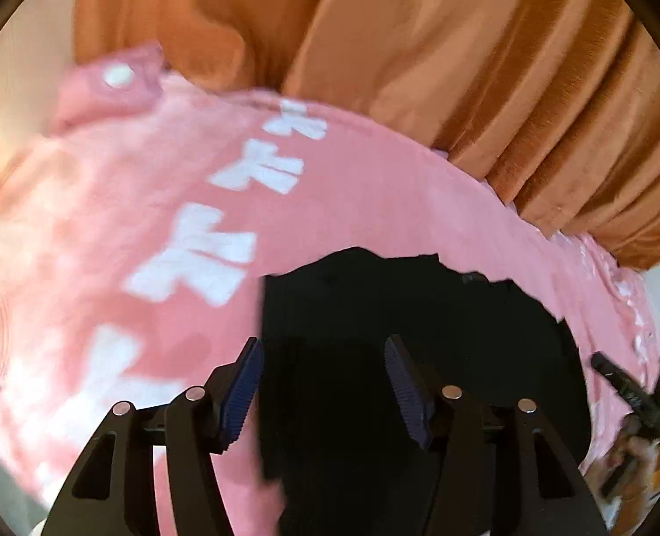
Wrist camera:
Tell me: the curtain at pixel (477, 96) or the spot at pixel (270, 376), which is nearer the camera? The spot at pixel (270, 376)
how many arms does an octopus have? eight arms
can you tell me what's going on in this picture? a robot or hand-held gripper is over a piece of black fabric lying on a pink cloth, with an orange-brown drape behind and another gripper at the right edge.
Could you estimate how far the spot at pixel (411, 301) is from the camera? Approximately 24.1cm
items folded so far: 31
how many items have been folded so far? 31 items have been folded so far.
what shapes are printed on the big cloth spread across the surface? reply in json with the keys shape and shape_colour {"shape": "bows", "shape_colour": "white"}
Depth order question: does the spot at pixel (402, 111) come after the pink blanket at pixel (105, 205) going away from the camera? Yes
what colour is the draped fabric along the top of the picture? it's a rusty orange-brown.
